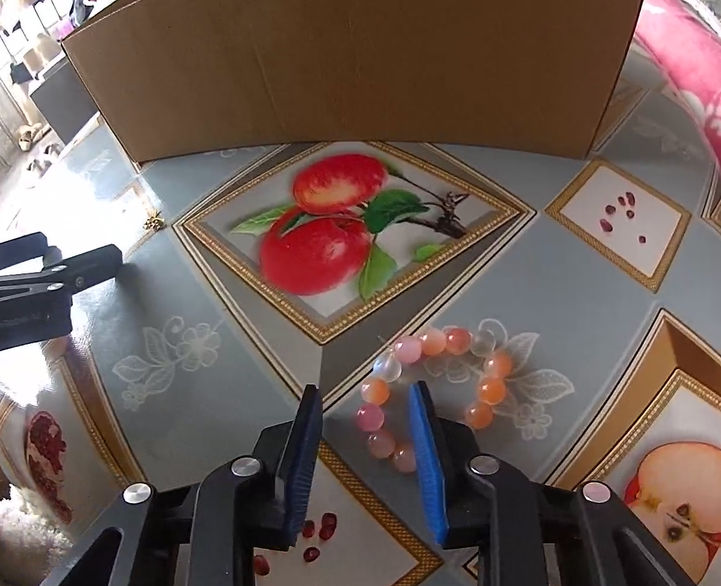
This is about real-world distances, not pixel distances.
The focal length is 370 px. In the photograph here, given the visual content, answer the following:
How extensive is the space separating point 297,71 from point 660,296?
0.205 meters

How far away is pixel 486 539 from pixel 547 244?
12.6 centimetres

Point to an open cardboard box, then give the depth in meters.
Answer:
[353,68], 0.161 meters

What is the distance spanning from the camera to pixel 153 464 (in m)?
0.119

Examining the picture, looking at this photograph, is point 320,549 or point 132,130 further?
point 132,130

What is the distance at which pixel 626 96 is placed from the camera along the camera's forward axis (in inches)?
8.33

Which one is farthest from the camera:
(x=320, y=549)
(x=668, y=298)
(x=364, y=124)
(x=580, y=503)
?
(x=364, y=124)

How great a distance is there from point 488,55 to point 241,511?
19.3 centimetres

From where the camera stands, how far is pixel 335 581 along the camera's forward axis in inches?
3.53

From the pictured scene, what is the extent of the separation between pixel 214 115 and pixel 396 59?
112 mm

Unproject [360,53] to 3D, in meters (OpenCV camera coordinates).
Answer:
(0.000, -0.115, 0.152)

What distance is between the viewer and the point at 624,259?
14.0cm

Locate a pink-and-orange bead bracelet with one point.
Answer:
(434,386)

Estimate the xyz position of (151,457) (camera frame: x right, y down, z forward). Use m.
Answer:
(-0.083, 0.064, 0.121)

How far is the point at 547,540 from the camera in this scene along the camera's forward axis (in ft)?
0.204

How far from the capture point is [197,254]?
172 millimetres

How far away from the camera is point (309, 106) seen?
0.607ft

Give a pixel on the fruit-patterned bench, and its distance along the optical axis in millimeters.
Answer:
[215,392], 133 millimeters

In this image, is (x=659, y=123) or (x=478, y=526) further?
(x=659, y=123)

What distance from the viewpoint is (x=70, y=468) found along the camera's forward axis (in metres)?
0.118
